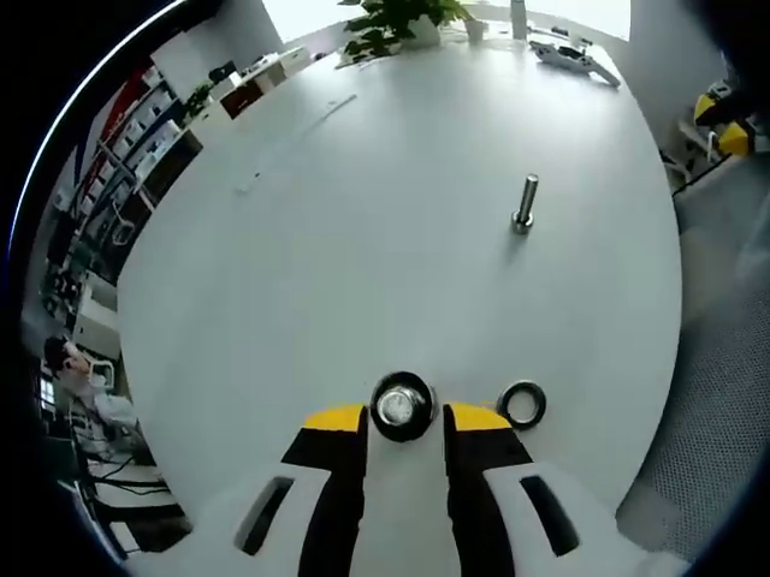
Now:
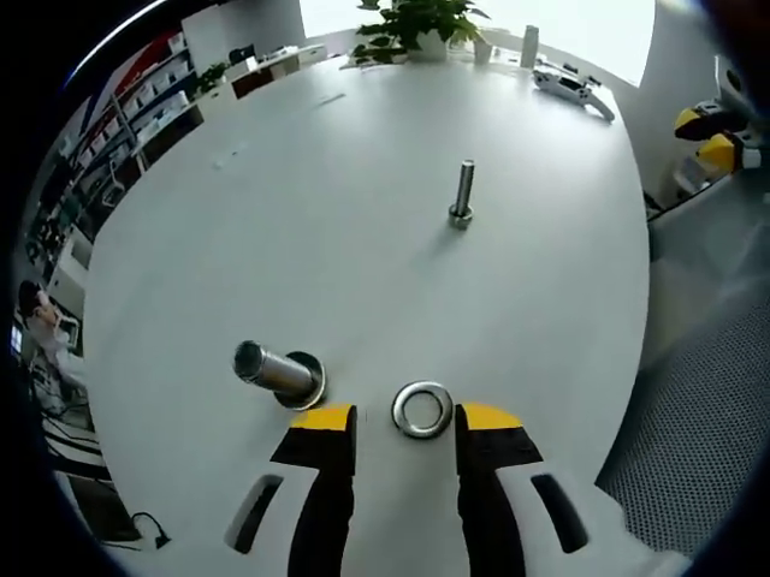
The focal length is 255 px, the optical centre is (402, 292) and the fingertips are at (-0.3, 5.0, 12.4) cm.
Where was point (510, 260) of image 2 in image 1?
[570, 259]
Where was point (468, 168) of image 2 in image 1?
[532, 183]
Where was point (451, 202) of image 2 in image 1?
[512, 210]
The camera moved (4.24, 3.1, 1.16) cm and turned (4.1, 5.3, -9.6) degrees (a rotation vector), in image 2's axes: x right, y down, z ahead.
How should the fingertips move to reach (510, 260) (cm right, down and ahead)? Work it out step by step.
Same point in image 1: (570, 259)
Lens distortion: large, but it mostly cancels out here
Corrected for the turn = (570, 259) rotated by (-4.1, -5.3, 9.6) degrees = (539, 304)
Disparity in y = 304 - 260 = 44 px
Pixels from centre = 304 - 292 = 12 px
Depth = (focal length × move down - pixels from centre × move ahead) / disparity = (255 × 3.1 - 12 × 1.16) / 44 = (790.5 - 13.92) / 44 = 776.58 / 44 = 17.6 cm
Right of the camera ≈ 8.1 cm
Down from the camera ≈ -2.4 cm
Offset = (right, down, depth) - fingertips = (8.1, -2.4, 17.6) - (-0.3, 5.0, 12.4) = (8.4, -7.4, 5.2) cm
Between the fingers? no
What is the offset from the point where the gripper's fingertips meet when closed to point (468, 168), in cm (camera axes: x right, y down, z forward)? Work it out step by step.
Same point in image 1: (532, 183)
Lens distortion: large, but it mostly cancels out here
Corrected for the turn = (532, 183) rotated by (-4.1, -5.3, 9.6) degrees = (515, 228)
Disparity in y = 228 - 168 = 60 px
Pixels from centre = 228 - 292 = -64 px
Depth = (focal length × move down - pixels from centre × move ahead) / disparity = (255 × 3.1 - (-64) × 1.16) / 60 = (790.5 - (-74.24)) / 60 = 864.74 / 60 = 14.4 cm
Right of the camera ≈ 4.2 cm
Down from the camera ≈ -7.9 cm
Offset = (right, down, depth) - fingertips = (4.2, -7.9, 14.4) - (-0.3, 5.0, 12.4) = (4.5, -12.9, 2.0) cm
Between the fingers? no
